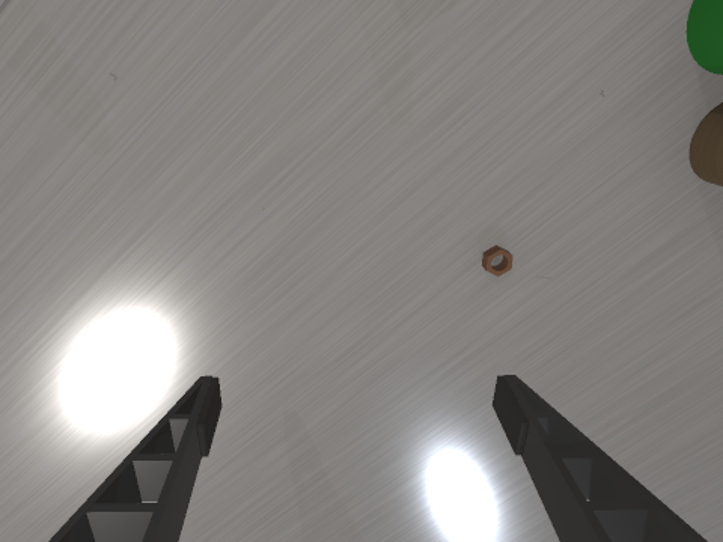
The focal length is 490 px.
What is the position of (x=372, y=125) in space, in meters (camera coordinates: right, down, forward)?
(0.003, -0.049, 0.165)

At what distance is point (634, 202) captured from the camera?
0.19 meters

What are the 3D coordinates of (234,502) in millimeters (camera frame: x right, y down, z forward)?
(-60, 108, 224)

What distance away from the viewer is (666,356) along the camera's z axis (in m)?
0.22

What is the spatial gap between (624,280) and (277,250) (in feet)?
0.45

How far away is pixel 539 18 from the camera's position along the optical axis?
0.16m

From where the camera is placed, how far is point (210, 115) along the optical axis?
0.515 ft

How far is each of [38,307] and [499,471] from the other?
21.2 centimetres

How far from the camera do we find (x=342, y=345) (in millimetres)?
198

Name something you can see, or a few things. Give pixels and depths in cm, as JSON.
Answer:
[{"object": "nut", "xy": [502, 265], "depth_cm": 18.9}]

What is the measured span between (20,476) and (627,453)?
0.28 metres

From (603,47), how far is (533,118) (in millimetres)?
29

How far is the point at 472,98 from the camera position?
0.17 metres

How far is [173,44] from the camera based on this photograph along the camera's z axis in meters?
0.15

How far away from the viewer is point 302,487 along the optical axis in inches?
8.86
